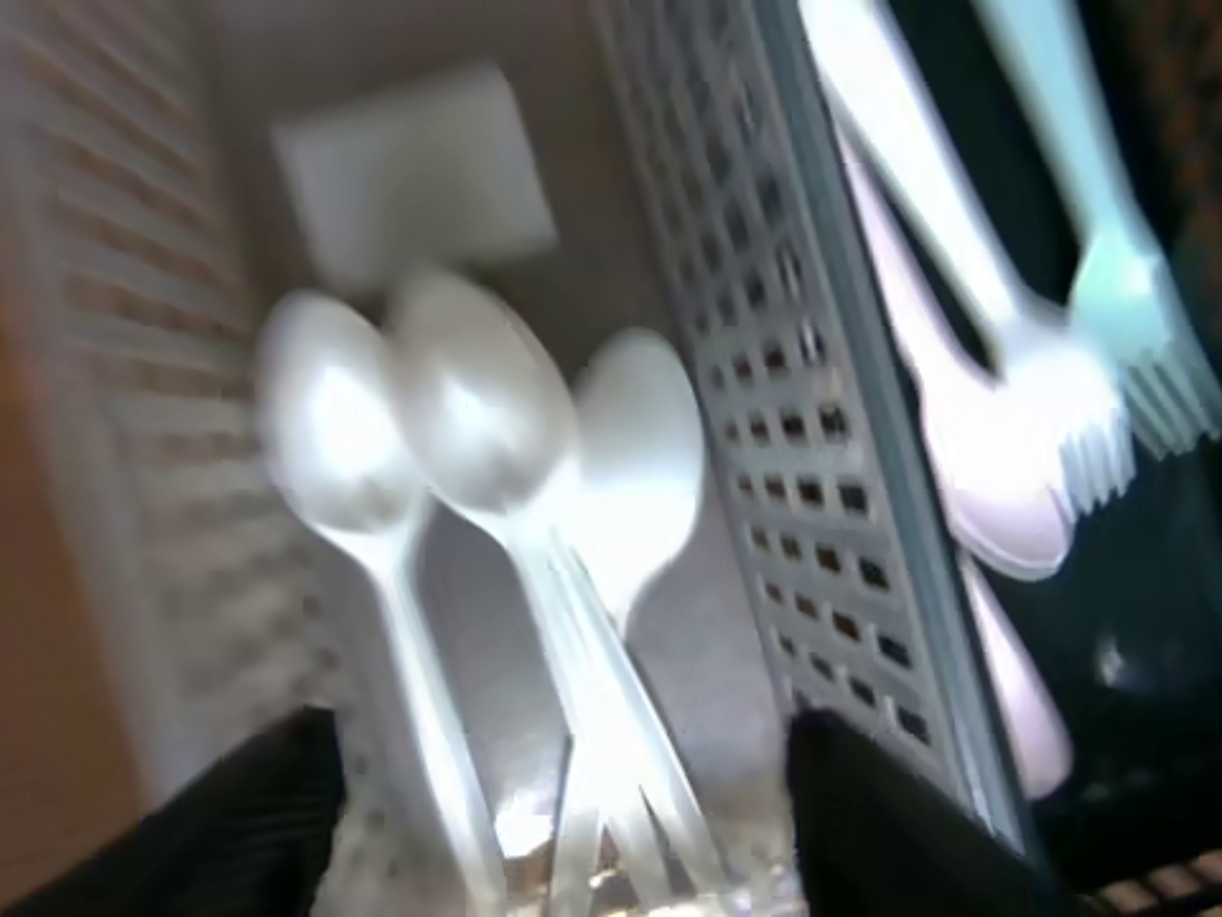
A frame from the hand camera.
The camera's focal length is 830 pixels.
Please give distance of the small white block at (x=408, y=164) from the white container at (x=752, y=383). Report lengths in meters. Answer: about 0.105 m
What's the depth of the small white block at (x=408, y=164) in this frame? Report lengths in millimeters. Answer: about 211 mm
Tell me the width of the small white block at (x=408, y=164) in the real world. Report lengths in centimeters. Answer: about 6.2 cm
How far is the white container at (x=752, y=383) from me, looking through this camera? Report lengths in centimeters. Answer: about 17.5 cm
